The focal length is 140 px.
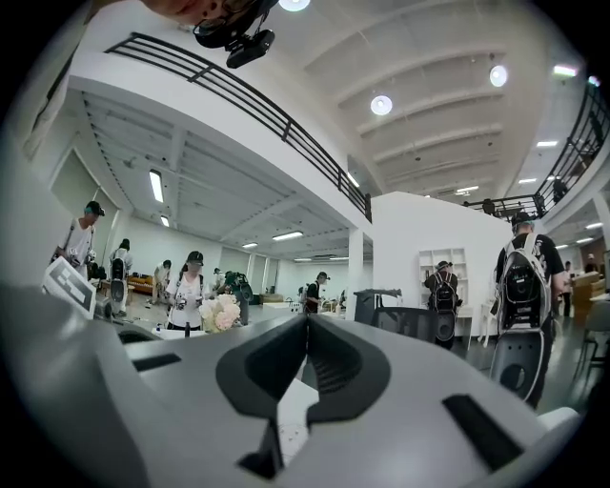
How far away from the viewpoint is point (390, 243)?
343.5 cm

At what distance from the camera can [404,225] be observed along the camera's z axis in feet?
10.701

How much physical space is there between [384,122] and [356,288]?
5.602 m

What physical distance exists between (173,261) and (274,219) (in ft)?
17.070

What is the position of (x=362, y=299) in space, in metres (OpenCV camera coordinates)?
(0.939, 0.939, 2.255)

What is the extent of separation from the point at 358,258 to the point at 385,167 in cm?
540.7

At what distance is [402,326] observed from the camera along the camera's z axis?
84.9 cm

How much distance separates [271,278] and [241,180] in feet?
21.573

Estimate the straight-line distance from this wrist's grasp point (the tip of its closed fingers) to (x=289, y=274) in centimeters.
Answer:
838.3

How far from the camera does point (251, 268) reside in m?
7.296

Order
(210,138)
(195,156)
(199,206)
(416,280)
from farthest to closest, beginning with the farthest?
(199,206), (416,280), (195,156), (210,138)

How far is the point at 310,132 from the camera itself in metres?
2.831

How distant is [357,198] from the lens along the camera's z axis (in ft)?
12.586

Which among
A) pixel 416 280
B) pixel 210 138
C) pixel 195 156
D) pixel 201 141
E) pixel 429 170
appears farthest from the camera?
pixel 429 170

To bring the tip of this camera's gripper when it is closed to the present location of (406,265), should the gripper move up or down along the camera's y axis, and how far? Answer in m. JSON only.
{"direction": "down", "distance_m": 0.450}

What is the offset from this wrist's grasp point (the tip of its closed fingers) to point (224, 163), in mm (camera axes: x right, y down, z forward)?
(-1265, -1299, 1761)

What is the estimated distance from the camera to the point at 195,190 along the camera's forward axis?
2530mm

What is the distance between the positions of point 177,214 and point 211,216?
4.315 feet

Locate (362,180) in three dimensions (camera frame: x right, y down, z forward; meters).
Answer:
(2.454, -2.814, 5.820)

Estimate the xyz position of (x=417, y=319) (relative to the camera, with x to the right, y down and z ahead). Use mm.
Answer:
(784, 535, 800)

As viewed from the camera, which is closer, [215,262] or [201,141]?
[201,141]

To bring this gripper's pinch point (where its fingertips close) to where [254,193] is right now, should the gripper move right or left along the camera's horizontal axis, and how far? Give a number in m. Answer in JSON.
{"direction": "left", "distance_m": 1.046}

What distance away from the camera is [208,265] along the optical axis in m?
5.891

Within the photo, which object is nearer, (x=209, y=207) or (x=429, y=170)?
(x=209, y=207)

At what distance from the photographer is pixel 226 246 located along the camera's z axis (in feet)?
21.675

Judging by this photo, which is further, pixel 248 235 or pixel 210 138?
pixel 248 235

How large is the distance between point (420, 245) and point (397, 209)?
1175mm
